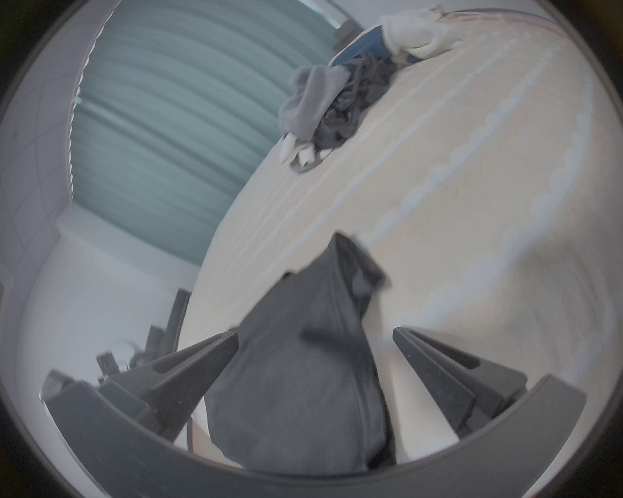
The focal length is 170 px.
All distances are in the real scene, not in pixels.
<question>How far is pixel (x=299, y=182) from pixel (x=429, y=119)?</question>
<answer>246 millimeters</answer>
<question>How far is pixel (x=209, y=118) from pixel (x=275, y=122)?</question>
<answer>585 millimeters</answer>
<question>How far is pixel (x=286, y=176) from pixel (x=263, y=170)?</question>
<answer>507 millimeters</answer>
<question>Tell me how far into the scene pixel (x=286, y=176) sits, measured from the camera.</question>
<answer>It's about 413 millimeters away.</answer>
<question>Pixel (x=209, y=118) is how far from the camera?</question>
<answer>It's about 1064 millimeters away.</answer>
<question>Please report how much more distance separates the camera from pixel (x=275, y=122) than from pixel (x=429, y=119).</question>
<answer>Just about 1071 millimeters.</answer>
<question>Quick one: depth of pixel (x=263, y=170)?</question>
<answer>825 millimeters from the camera.</answer>
